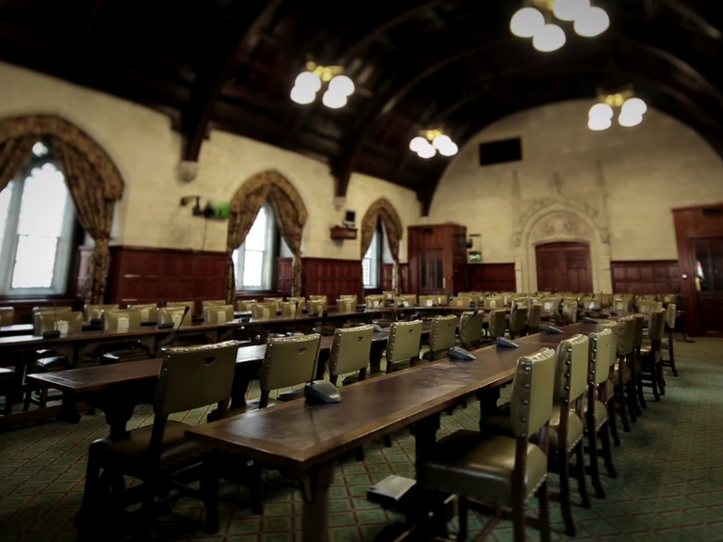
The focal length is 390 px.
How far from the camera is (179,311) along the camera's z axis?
5.64 m

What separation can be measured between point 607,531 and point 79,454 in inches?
146

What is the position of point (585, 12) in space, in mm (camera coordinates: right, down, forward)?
(3181, -3666, 5289)

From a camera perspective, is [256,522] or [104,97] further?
[104,97]

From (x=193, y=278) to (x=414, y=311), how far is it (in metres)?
4.94

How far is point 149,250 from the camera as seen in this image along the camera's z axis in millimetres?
8324

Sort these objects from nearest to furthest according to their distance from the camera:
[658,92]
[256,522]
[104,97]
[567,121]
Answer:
[256,522] → [104,97] → [658,92] → [567,121]

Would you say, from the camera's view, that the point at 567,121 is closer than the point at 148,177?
No

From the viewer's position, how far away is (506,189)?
44.9ft

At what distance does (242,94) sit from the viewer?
9.03 m

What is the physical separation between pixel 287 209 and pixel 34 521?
361 inches

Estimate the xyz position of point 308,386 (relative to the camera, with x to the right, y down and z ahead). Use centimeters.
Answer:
(-24, 53, 184)

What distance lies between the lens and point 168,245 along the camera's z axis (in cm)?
863

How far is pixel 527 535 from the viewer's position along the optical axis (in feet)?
6.47

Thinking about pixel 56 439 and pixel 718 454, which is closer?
pixel 718 454

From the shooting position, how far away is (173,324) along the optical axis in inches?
186

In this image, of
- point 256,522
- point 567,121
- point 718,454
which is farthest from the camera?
point 567,121

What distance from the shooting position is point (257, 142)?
1018 centimetres

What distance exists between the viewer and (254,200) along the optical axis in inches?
398

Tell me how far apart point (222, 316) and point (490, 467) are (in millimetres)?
4854

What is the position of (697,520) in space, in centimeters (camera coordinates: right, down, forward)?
(182, 135, 197)

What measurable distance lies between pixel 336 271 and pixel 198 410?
7.78 meters

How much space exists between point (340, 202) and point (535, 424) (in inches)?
425
